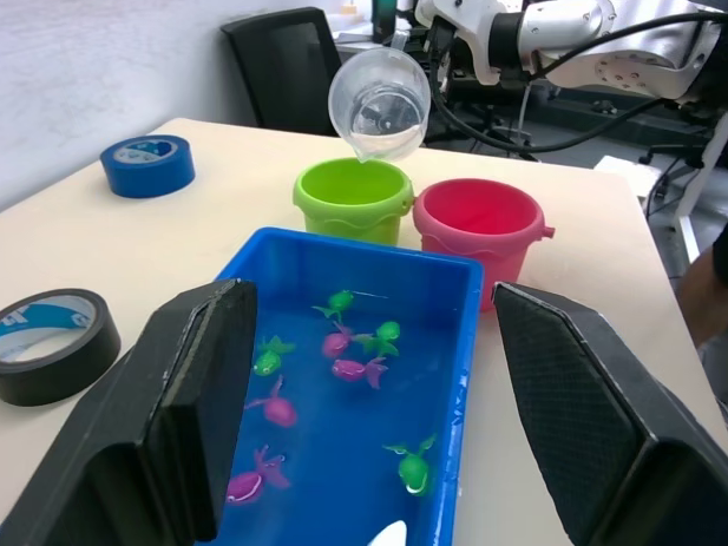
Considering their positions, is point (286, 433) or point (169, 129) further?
point (169, 129)

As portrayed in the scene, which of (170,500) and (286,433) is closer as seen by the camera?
(170,500)

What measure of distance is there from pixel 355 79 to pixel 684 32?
25.8cm

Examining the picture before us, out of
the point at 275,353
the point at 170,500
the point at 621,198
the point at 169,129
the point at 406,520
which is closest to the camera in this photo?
the point at 170,500

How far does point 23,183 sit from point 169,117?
0.301m

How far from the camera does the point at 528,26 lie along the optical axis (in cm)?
36.6

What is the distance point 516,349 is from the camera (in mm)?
89

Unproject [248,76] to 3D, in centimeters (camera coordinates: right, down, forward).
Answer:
(-25.6, -43.4, 100.9)

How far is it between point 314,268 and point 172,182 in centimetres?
36.2

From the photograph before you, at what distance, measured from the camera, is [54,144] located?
69.1 centimetres

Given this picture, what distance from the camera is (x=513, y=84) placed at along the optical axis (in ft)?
1.364

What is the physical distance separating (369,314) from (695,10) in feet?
1.064

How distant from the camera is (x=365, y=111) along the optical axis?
0.445 metres

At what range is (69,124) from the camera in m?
0.705

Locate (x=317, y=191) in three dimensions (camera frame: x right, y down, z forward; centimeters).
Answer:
(-5.0, -8.6, 49.0)

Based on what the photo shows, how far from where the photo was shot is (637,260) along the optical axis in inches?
20.68

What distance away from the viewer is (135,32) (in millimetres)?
780
